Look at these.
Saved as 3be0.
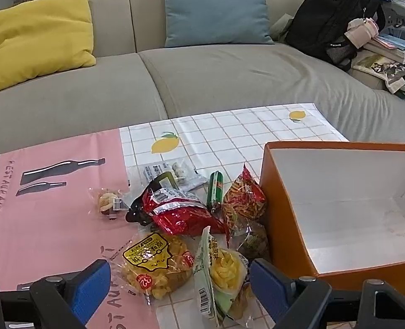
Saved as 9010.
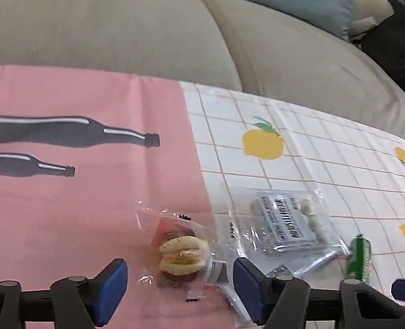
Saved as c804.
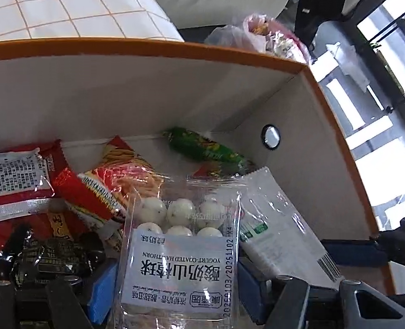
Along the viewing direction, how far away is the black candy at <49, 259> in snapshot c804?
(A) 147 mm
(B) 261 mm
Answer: A
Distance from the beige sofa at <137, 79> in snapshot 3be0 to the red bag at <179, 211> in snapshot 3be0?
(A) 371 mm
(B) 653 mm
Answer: B
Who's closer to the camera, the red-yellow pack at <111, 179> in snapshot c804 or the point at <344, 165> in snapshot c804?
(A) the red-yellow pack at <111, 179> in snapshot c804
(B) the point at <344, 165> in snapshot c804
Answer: A
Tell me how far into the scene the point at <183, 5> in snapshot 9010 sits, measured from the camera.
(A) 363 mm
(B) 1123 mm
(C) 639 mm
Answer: C
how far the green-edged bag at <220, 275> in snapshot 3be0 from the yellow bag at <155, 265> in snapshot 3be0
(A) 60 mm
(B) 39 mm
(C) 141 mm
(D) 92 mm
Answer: D
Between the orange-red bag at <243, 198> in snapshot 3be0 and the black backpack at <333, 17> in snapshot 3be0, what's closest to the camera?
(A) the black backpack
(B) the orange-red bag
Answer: B
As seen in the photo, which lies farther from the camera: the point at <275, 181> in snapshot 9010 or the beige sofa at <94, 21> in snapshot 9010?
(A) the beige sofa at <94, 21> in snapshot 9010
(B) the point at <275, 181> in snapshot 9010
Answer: A
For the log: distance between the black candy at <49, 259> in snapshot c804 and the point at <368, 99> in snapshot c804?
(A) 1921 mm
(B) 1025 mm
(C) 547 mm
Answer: A
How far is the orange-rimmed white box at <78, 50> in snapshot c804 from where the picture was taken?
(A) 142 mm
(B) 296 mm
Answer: A
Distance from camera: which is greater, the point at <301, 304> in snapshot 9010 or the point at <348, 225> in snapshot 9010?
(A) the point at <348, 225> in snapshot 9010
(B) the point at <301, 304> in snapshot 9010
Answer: A
